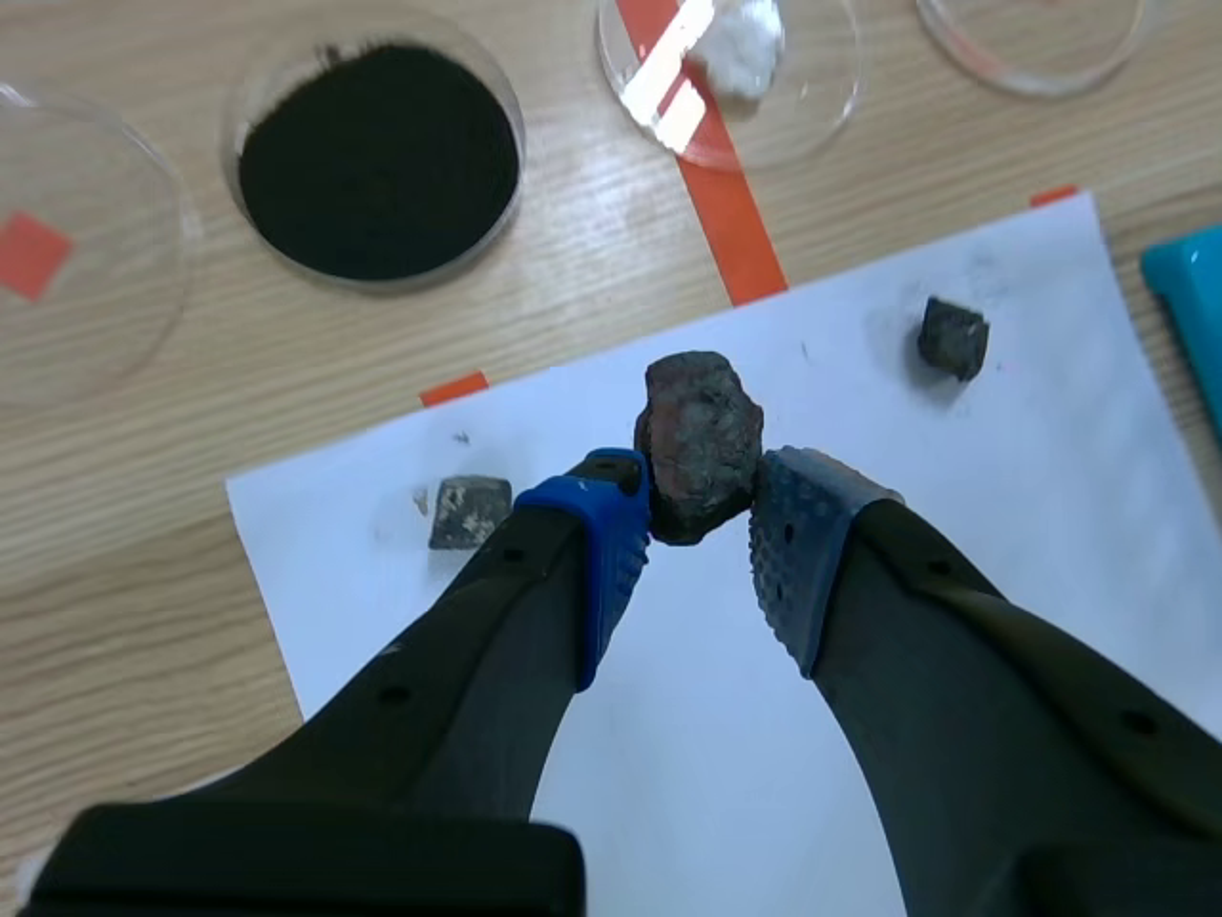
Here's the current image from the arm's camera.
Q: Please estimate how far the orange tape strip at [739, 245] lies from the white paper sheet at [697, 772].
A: roughly 16.5 cm
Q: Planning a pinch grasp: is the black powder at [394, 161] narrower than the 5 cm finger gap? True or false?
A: false
